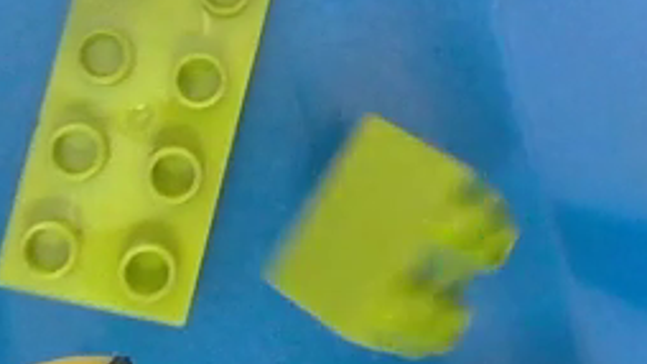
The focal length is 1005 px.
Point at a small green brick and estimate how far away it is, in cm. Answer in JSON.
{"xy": [391, 235], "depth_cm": 16.7}
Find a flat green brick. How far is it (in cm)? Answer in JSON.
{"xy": [135, 113], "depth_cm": 16.7}
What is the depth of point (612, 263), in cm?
16.6
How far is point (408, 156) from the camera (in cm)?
16.7
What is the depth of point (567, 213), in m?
0.182
